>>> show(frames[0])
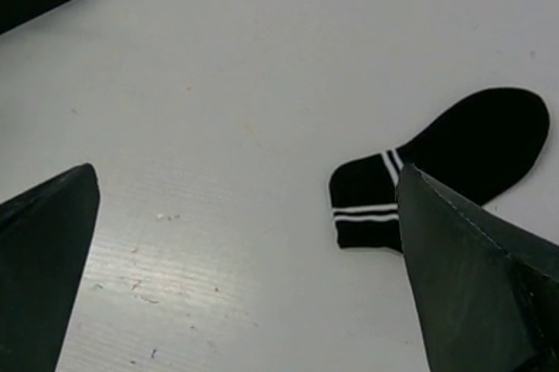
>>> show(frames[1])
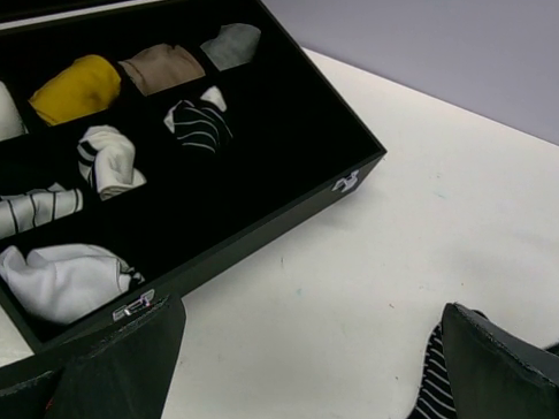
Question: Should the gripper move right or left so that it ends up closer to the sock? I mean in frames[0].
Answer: right

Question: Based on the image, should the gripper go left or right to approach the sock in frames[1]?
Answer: left

